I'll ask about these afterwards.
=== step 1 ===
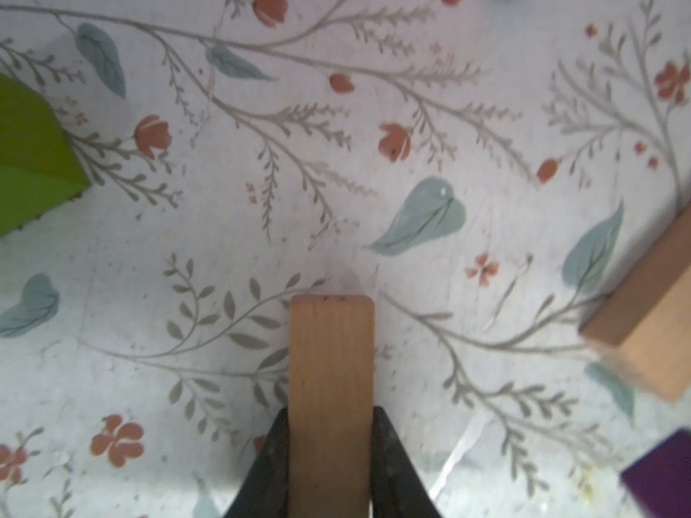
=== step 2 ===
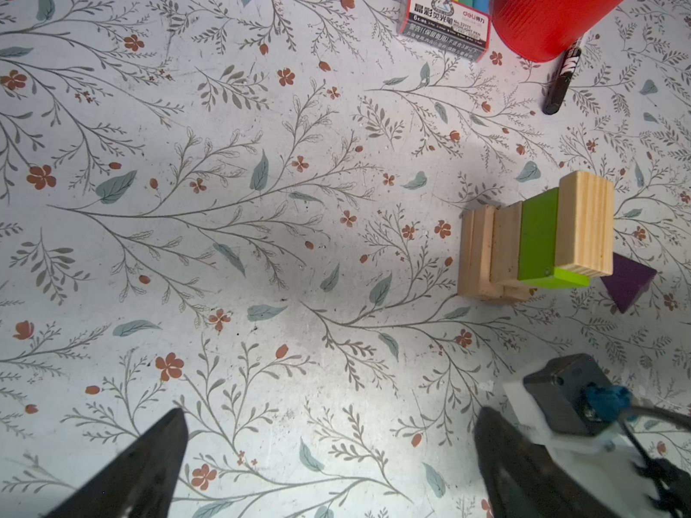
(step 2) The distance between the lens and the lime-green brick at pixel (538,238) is 21.5 cm.
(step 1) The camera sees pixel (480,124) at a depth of 9.9 cm.
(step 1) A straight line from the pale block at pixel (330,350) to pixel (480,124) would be 8.4 cm long.
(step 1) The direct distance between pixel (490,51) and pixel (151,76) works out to 11.0 cm.
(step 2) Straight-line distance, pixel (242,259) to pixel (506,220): 21.9 cm.
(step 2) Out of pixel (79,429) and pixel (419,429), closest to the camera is pixel (79,429).
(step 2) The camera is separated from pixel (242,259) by 23.5 cm.
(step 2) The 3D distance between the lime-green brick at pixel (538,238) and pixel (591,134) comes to 23.2 cm.
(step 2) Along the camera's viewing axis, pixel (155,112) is 23.4 cm out.
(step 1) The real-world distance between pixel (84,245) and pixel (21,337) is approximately 3.5 cm.
